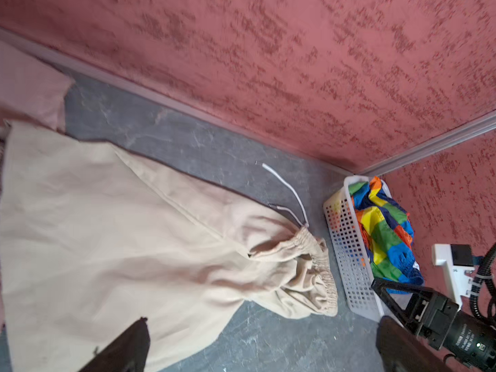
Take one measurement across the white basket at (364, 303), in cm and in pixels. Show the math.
True size: about 31.6 cm
Edge pixels: (344, 179), (364, 316)
Size in the image = sqrt((364 - 344)^2 + (316 - 179)^2) = 138 px
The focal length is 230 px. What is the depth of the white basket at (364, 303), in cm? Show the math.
Depth = focal length * true size / size in the image = 230 * 31.6 / 138 = 52.7 cm
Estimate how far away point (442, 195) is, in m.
0.699
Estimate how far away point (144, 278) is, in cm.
30.7
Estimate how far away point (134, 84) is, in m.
0.402
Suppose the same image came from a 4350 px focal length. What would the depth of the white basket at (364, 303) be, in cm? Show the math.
Depth = focal length * true size / size in the image = 4350 * 31.6 / 138 = 996.1 cm
